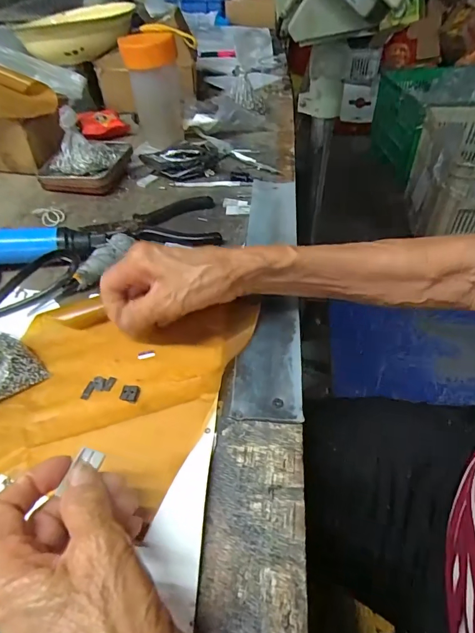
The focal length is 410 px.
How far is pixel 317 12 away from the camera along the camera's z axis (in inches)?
20.05

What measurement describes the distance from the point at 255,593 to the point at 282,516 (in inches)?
1.66

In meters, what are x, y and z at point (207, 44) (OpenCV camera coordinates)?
(-0.090, -0.826, 1.227)

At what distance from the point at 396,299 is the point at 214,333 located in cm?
15.2

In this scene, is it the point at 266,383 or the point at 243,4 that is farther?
the point at 243,4

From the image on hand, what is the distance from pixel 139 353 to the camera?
0.33 m

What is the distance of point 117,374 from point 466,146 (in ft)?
5.84

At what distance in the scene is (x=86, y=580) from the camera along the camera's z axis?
0.15 m

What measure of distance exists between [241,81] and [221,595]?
757 mm

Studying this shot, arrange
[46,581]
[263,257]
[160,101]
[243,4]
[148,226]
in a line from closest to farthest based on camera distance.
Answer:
[46,581]
[263,257]
[148,226]
[160,101]
[243,4]

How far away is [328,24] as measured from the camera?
20.06 inches

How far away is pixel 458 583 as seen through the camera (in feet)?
0.83

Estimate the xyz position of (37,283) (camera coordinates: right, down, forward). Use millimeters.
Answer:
(-198, -33, 401)

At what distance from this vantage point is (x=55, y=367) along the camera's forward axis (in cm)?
32.4

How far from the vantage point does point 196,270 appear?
0.935ft

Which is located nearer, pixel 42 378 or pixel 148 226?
pixel 42 378

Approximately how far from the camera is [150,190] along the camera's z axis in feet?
1.76

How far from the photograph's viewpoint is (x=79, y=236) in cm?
41.3

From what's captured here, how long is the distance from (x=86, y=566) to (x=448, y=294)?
0.997ft

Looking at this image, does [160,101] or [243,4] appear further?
[243,4]

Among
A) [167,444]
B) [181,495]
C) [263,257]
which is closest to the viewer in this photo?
[181,495]

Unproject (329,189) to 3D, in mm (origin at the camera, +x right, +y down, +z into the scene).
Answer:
(417, -575, 1840)

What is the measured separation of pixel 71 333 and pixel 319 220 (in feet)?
5.77
